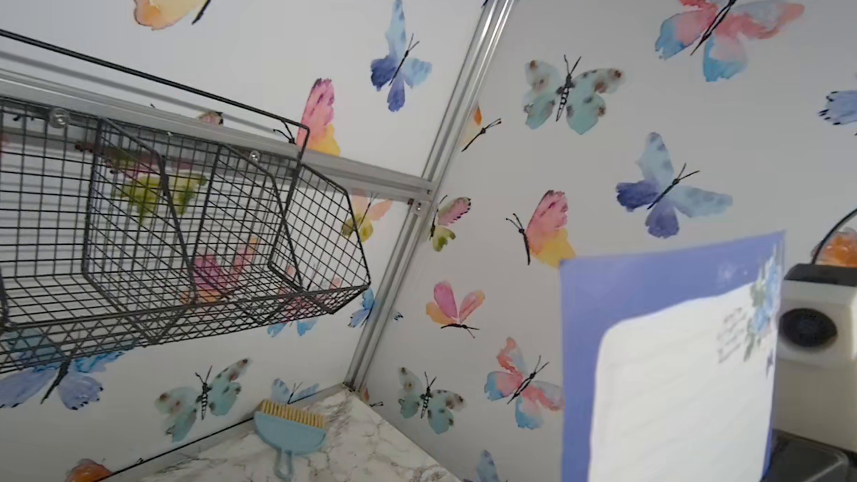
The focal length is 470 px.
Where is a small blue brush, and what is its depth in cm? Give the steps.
Position in the image: (288, 425)
Edges: (259, 407), (308, 453)
Size in pixels = √((308 − 259)² + (453 − 407)²) = 67 px
Real size ≈ 10.8 cm
Depth = focal length × real size ÷ size in pixels = 470 × 10.8 ÷ 67 = 75.8 cm
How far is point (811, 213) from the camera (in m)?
0.595
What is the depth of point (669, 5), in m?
0.646
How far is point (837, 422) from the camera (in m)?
0.210
